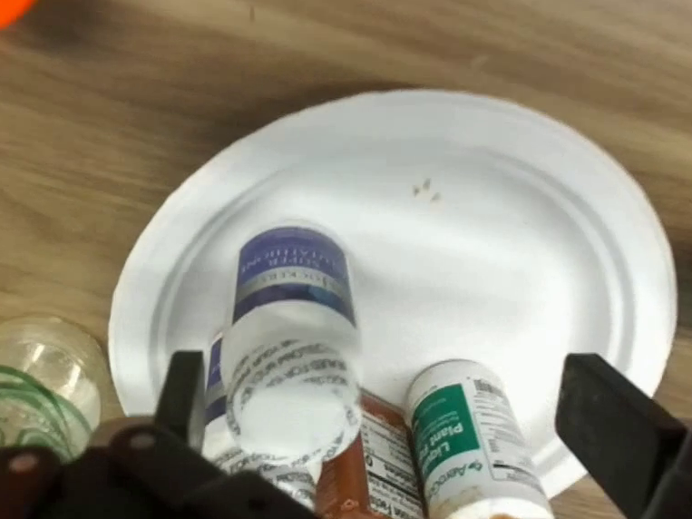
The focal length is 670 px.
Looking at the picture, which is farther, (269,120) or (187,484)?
(269,120)

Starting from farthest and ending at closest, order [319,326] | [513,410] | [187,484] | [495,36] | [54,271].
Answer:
[513,410] > [54,271] > [495,36] > [319,326] > [187,484]

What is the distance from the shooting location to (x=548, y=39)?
227 millimetres

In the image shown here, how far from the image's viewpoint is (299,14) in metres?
0.216

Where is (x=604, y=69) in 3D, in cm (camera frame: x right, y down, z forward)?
(8.4, -6.2, 23.4)

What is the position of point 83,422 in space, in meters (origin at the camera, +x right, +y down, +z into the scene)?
(-0.095, 0.059, 0.231)

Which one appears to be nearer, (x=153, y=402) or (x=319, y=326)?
(x=319, y=326)

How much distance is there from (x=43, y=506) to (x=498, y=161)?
0.595ft

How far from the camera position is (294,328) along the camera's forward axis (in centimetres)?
19.4

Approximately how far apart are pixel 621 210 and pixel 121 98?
0.572ft

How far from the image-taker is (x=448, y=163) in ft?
0.784

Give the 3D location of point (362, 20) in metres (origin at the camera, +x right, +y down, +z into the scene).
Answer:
(0.005, -0.076, 0.219)

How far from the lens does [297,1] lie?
214 millimetres

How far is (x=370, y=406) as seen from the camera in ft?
0.947

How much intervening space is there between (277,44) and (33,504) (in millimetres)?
168

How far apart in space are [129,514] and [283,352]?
85 millimetres

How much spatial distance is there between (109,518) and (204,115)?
0.507 ft

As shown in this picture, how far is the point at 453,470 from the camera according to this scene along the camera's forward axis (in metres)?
0.244

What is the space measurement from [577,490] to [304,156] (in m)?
0.228

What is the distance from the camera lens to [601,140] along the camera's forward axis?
0.247 meters

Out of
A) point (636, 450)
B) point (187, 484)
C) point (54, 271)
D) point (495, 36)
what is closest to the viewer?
point (187, 484)

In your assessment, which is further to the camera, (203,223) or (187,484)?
(203,223)

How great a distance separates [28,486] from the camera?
95mm
